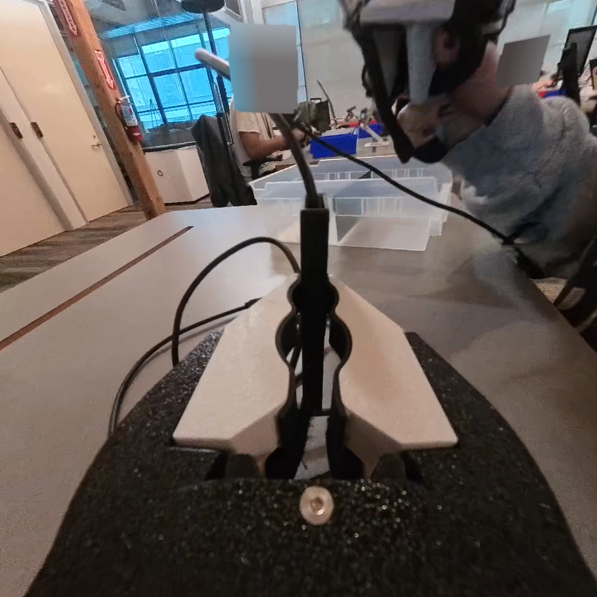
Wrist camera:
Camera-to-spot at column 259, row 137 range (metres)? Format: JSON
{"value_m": 1.922}

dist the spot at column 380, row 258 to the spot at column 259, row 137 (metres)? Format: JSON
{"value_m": 1.853}

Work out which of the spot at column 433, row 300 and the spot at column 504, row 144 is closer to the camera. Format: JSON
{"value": "spot at column 504, row 144"}

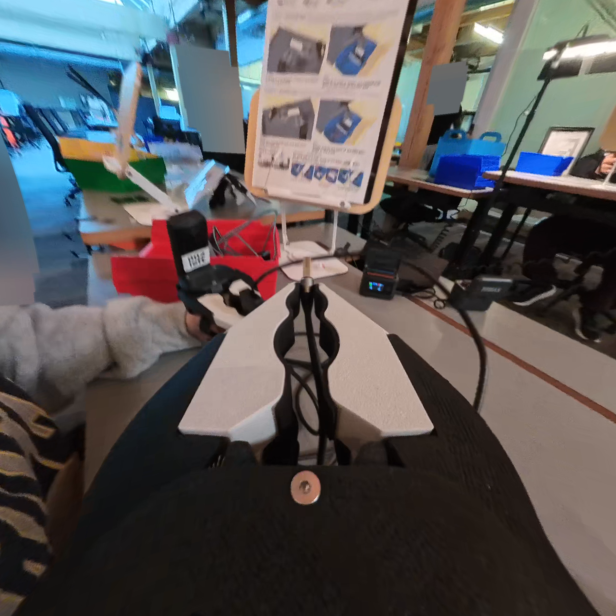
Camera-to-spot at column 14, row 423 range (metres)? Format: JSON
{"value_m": 0.250}

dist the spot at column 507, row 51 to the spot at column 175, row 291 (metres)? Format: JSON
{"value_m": 4.357}

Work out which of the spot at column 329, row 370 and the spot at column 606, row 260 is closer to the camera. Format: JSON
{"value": "spot at column 329, row 370"}

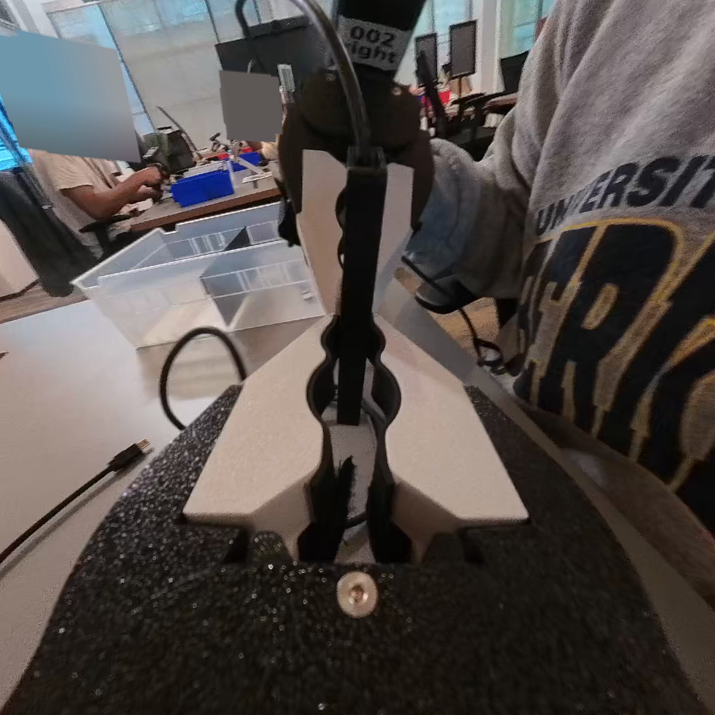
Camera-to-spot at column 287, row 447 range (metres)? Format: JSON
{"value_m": 0.077}

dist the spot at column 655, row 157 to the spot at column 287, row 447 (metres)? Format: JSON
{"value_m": 0.201}

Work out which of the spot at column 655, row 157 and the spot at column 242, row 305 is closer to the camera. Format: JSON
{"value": "spot at column 655, row 157"}

